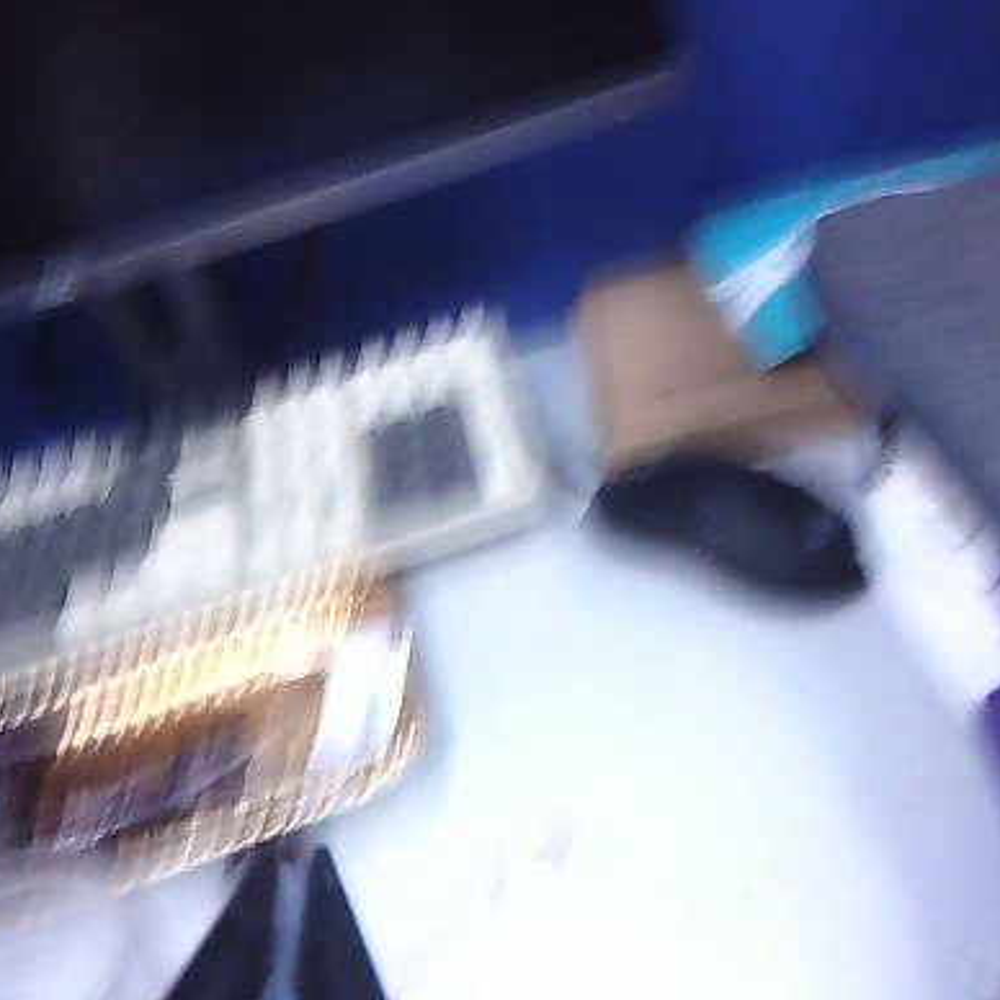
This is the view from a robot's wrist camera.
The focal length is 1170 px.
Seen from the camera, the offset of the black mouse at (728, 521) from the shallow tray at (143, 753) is 240 millimetres right, 99 millimetres up and 17 millimetres back.
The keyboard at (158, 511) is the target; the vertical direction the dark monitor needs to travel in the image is down.
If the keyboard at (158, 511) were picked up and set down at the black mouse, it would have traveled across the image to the right.
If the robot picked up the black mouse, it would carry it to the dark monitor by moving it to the left in the frame.
